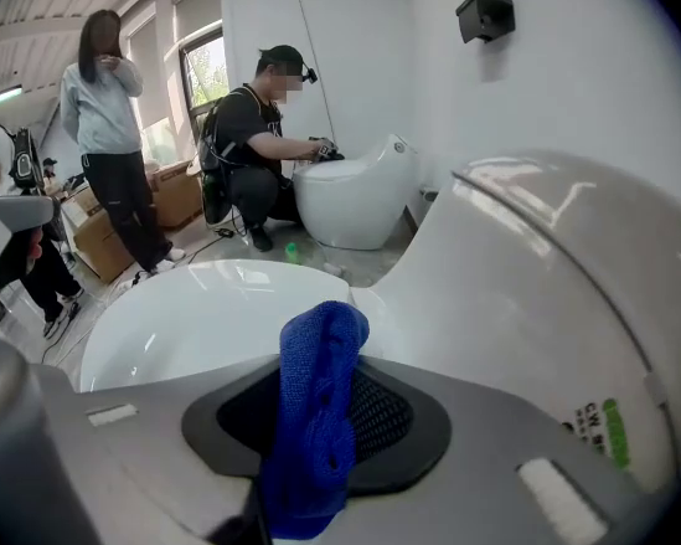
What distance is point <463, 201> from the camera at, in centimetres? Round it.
17

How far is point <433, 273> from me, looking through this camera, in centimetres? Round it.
20

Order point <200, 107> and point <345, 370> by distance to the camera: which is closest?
point <345, 370>

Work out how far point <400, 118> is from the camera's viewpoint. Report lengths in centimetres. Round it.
118

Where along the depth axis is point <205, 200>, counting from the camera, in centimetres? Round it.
98

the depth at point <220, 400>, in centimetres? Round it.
5

